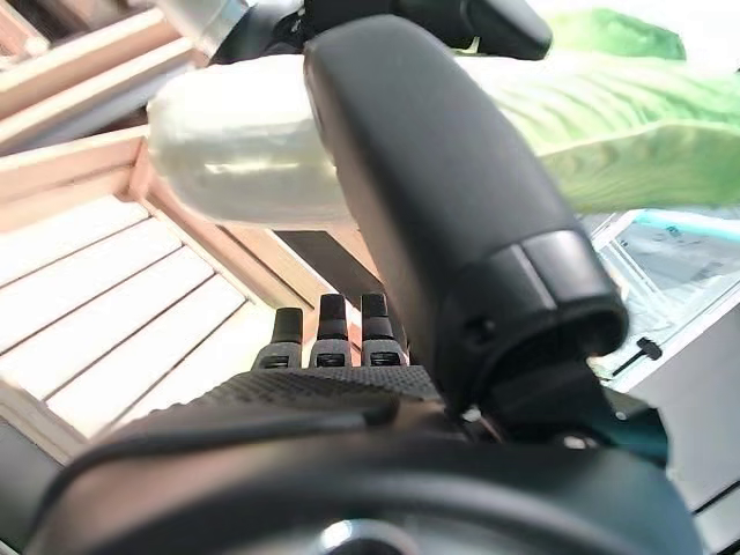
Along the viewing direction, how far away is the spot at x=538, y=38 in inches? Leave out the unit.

6.3

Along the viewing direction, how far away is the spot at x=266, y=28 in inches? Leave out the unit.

7.7

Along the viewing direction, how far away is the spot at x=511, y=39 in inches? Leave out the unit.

6.3

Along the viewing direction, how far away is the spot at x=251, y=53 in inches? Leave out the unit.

7.8

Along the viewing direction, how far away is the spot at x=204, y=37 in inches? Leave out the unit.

7.7

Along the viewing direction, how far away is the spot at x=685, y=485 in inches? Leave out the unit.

57.6

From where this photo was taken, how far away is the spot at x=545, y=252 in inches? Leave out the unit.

2.1

